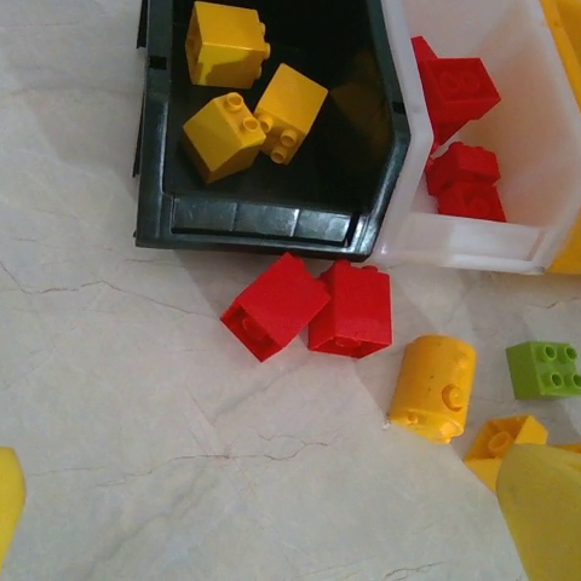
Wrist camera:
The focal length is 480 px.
- Please report the distance between the lens and the red lego at (x=465, y=162).
(A) 29.2 cm
(B) 14.0 cm
- (A)
- Which way is the small red plastic brick at (x=280, y=303) from the gripper, left or right?
(A) right
(B) left
- (A)
- Hey, is the hand aimed at the black bin at (x=344, y=47) to within about 4 cm?
(A) Yes
(B) No
- (B)
- up or down in the cam view to aim at the red lego at (x=465, y=162)
(A) down
(B) up
- (B)
- Would moving the gripper 20 cm in its pointing direction leave it still before the small red plastic brick at (x=280, y=303)?
(A) No
(B) Yes
- (A)
- what correction lines the end effector up with the milky white plastic bin at (x=535, y=132)? horizontal and vertical
(A) 17.0 cm to the left; 3.4 cm down
(B) 17.0 cm to the right; 3.4 cm up
(C) 17.0 cm to the left; 3.4 cm up
(D) 17.0 cm to the right; 3.4 cm down
- (B)
- How far should the end effector advance along its axis to be level with the milky white plastic bin at (x=535, y=132)?
(A) 7.3 cm
(B) 13.0 cm
(C) 40.9 cm
(D) 23.0 cm
- (D)
